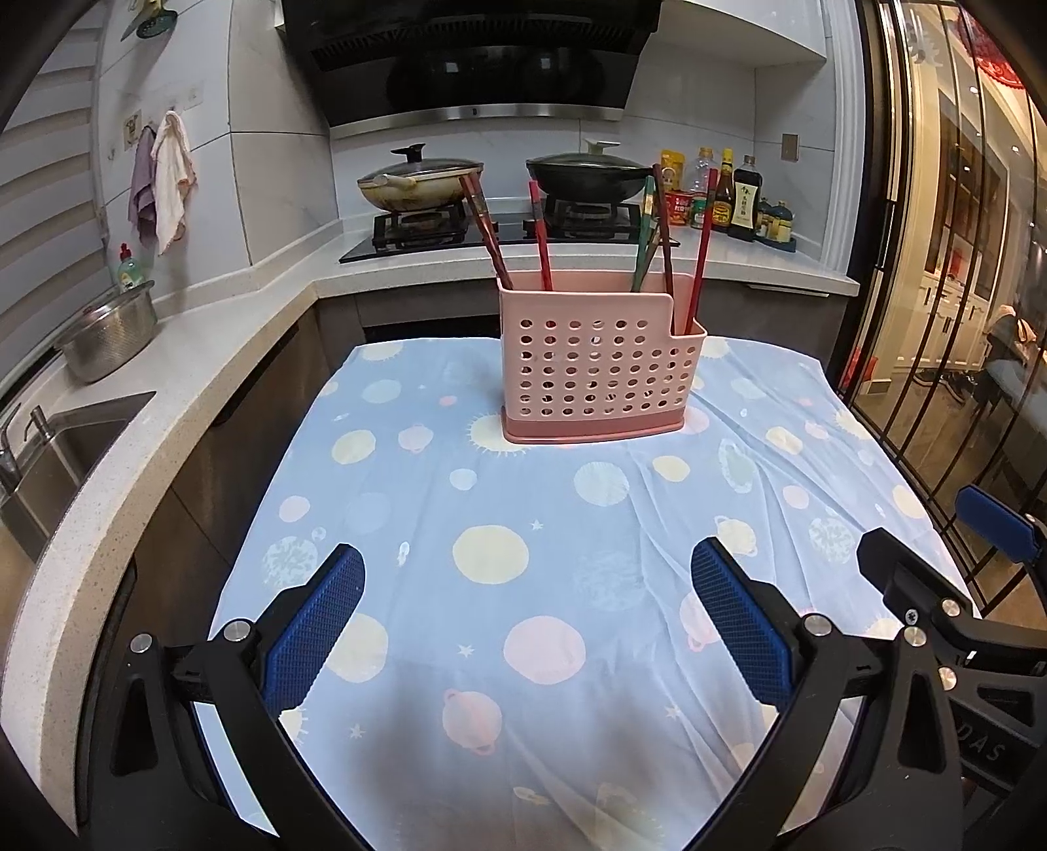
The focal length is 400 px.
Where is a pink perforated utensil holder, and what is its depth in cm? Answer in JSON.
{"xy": [594, 364], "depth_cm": 33.2}
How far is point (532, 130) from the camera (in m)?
1.005
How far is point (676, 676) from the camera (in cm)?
20.0
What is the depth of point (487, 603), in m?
0.248
